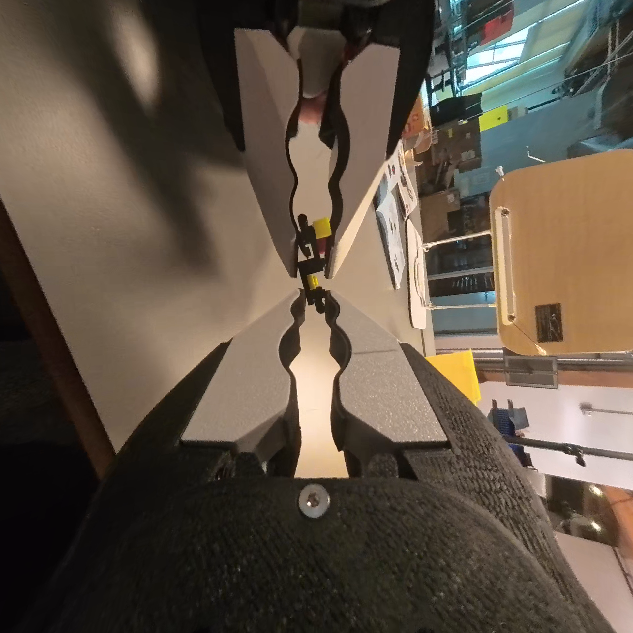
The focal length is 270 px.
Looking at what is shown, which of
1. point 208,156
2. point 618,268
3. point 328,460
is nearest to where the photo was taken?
point 208,156

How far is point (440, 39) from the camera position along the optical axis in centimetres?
364.8

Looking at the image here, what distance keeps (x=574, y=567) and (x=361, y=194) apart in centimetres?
824.0

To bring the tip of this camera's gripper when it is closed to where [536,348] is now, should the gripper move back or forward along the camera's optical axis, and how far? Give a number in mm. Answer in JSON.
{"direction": "forward", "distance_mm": 342}

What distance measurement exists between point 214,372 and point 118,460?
0.101 feet

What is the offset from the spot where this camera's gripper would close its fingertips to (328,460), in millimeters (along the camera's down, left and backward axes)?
(138, -10, -76)

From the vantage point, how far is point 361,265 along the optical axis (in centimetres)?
32.2

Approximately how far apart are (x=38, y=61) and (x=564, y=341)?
688mm

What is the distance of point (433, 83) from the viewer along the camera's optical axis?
4.012 metres

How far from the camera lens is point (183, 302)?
0.413ft

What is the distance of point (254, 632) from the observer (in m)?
0.037

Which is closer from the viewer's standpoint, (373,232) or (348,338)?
(348,338)

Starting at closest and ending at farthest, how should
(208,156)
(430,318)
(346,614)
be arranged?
(346,614) → (208,156) → (430,318)

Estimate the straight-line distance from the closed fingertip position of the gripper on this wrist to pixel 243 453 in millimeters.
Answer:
104

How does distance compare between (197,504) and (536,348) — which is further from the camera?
(536,348)

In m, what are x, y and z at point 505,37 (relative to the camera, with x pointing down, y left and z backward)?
(-4.439, -3.002, -4.224)

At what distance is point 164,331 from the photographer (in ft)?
0.385

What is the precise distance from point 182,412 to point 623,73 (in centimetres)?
679.5

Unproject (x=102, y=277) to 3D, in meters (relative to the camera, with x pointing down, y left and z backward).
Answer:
(-0.014, 0.080, -0.099)

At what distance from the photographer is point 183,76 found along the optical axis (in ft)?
0.436

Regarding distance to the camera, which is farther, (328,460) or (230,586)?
(328,460)

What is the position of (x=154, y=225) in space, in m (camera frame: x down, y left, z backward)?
(-0.040, 0.071, -0.116)

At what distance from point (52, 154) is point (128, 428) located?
0.100m

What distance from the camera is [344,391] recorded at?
77 millimetres

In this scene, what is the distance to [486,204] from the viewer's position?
4787mm

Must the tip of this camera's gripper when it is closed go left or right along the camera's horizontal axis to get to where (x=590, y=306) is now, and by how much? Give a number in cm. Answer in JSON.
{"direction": "right", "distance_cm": 48.7}

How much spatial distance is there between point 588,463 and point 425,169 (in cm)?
530.3
